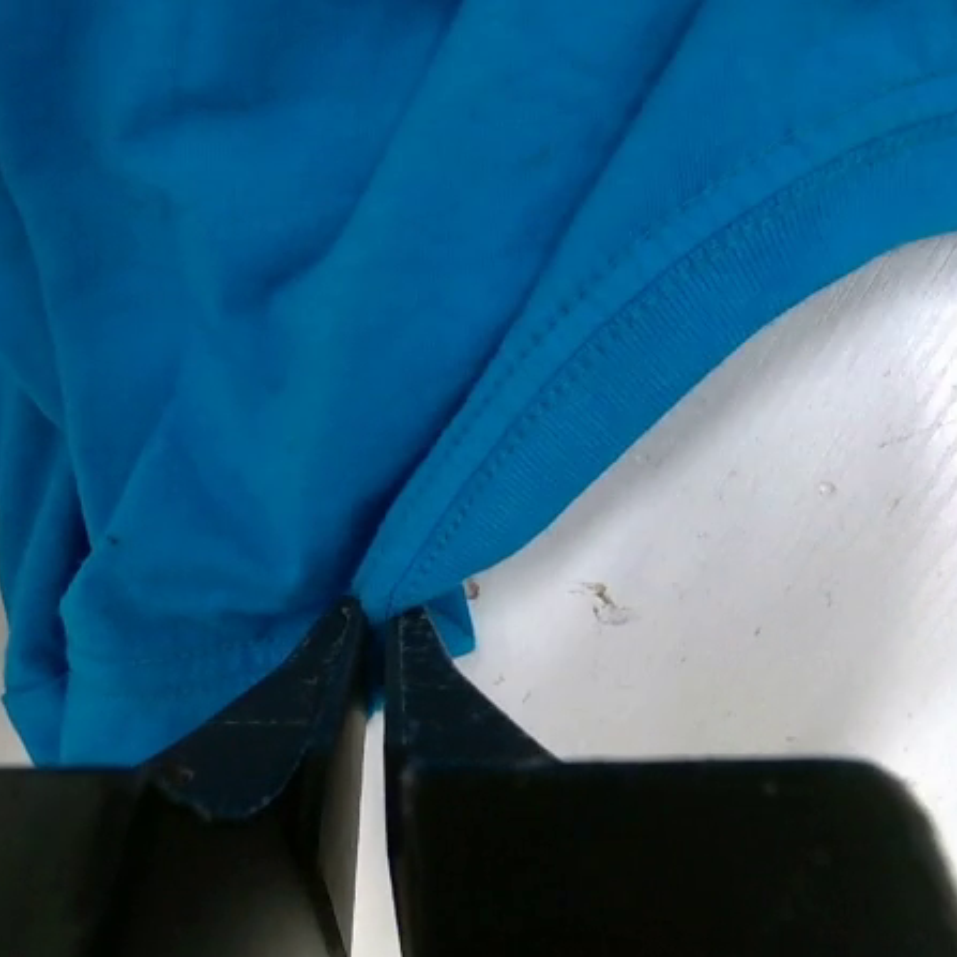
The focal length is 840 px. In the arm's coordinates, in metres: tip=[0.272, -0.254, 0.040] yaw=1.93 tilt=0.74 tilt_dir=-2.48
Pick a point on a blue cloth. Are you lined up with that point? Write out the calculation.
Blue cloth: pixel (300, 294)
Spot straight below the gripper: (414, 579)
Error right in the image ≈ -0.012 m
Error up in the image ≈ 0.056 m
Image right, in the arm's axes = (cos(yaw), sin(yaw)) = (cos(1.93), sin(1.93)) = (-0.352, 0.936)
Image up, in the arm's axes = (-sin(yaw), cos(yaw)) = (-0.936, -0.352)
Move = error right × image right + error up × image up = -0.012 × (-0.352, 0.936) + 0.056 × (-0.936, -0.352) = (-0.048, -0.031) m
New position = tip + move = (0.272, -0.254) + (-0.048, -0.031) = (0.224, -0.285) m
Length of the move = √((-0.048)² + (-0.031)²) = 0.057 m
Lined up (within 0.02 m)? 0.057 ≥ 0.02, so no
